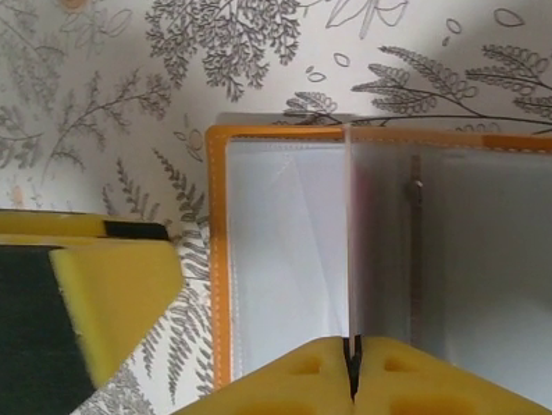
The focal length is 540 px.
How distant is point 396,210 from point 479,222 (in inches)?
0.85

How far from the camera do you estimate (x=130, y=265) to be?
150mm

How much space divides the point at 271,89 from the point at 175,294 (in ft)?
0.22

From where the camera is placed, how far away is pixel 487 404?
0.07 metres

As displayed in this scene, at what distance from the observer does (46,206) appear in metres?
0.30

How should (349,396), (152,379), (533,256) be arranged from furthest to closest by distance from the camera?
(152,379) > (533,256) > (349,396)

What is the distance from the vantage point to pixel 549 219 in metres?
0.10

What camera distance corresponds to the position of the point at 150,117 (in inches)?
8.55

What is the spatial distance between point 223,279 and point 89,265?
5.7cm

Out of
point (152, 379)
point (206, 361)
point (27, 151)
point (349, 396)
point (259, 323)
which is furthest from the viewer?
point (27, 151)

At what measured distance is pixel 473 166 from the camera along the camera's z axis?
114mm

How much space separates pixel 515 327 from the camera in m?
0.11

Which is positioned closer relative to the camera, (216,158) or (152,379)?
(216,158)

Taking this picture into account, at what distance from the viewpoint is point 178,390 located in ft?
0.75

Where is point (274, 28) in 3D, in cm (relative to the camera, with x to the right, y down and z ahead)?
(0.0, -5.4, 16.2)

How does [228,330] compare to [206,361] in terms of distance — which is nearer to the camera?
[228,330]

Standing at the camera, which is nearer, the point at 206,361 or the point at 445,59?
the point at 445,59

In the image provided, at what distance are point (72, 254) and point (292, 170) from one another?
5.9 cm

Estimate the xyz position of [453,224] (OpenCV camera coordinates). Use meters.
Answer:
(0.040, 0.004, 0.119)

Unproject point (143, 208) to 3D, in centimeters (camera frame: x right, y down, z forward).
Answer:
(-5.3, 0.0, 23.0)

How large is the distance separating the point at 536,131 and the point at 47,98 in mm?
246

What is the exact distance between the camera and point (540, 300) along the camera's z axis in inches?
4.21
